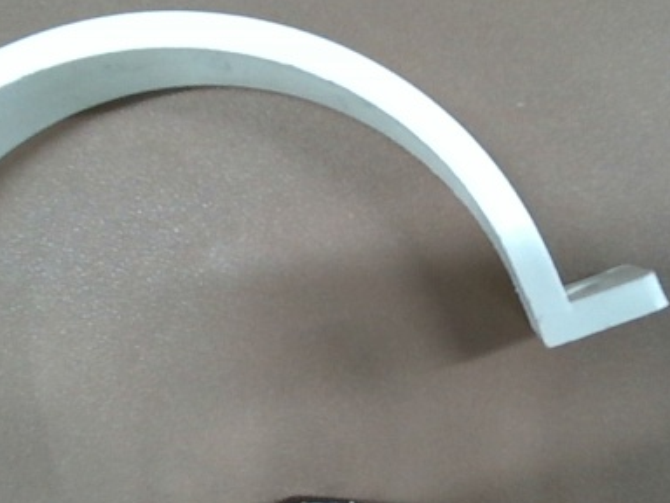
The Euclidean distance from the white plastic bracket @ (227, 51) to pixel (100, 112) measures 0.041 metres.
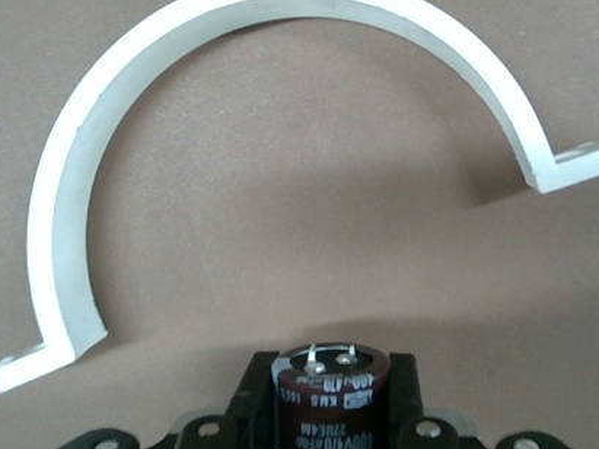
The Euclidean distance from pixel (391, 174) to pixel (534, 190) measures 0.049 metres.
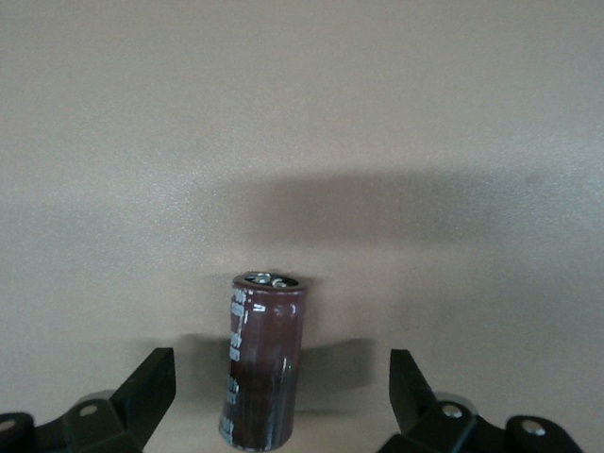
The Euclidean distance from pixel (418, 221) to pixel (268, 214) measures 0.064 metres.
